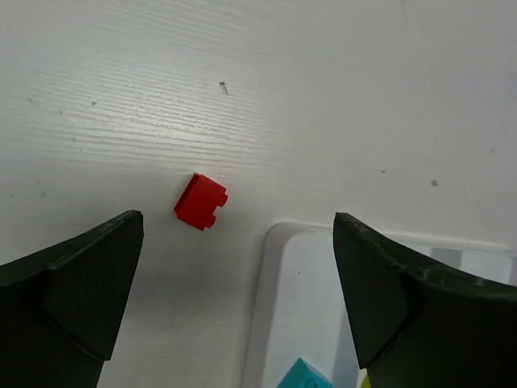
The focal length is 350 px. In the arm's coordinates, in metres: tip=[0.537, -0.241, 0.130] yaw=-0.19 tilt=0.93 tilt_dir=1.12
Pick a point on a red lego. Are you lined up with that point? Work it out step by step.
Red lego: at (203, 195)
Where the gripper would land if it went straight down: (202, 207)
Error right in the picture ≈ 0.001 m
Error up in the picture ≈ 0.007 m
Picture right, in the arm's axes = (cos(yaw), sin(yaw)) = (cos(-0.19), sin(-0.19)) = (0.982, -0.189)
Picture up, in the arm's axes = (-sin(yaw), cos(yaw)) = (0.189, 0.982)
Move = error right × picture right + error up × picture up = 0.001 × (0.982, -0.189) + 0.007 × (0.189, 0.982) = (0.002, 0.007) m
New position = tip + move = (0.537, -0.241) + (0.002, 0.007) = (0.539, -0.234) m
Length of the move = √(0.002² + 0.007²) = 0.007 m
Lined up (within 0.02 m)? 0.007 < 0.02, so yes
